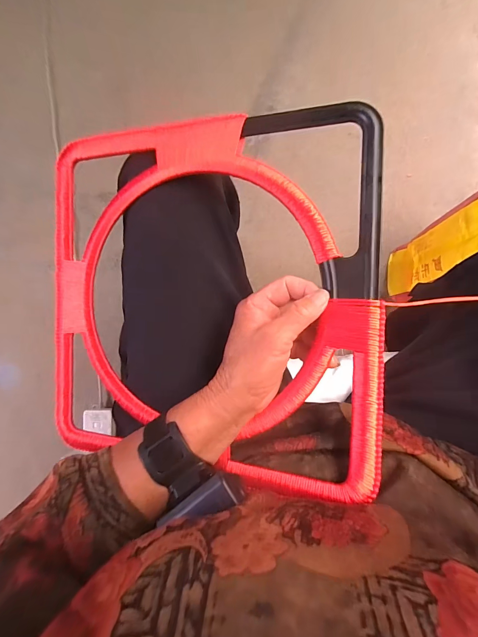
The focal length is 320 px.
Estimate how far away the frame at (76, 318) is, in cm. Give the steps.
Edges: (344, 102), (344, 503)
True span ≈ 38.3 cm
Span in the image = 503 - 102 = 401 px
Distance from the camera = focal length × true span / span in the image = 320 × 38.3 / 401 = 30.6 cm
